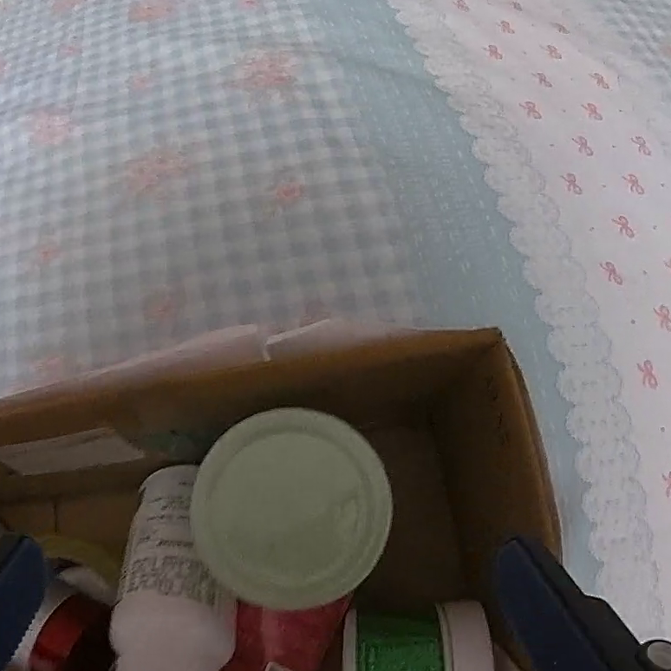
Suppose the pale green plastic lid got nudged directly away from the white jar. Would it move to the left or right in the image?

Right

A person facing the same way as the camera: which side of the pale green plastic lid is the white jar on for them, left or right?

Left

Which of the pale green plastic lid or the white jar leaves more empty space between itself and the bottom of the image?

The pale green plastic lid

